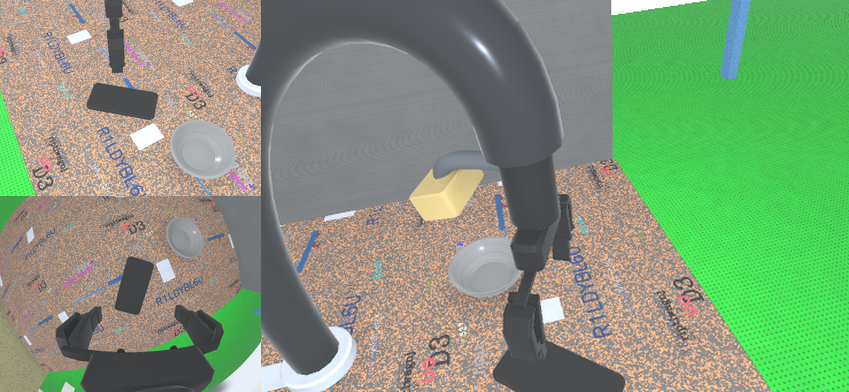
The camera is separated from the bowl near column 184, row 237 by 0.261 m.
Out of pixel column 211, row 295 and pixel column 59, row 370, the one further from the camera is pixel column 59, row 370.
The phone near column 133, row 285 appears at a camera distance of 0.286 m.
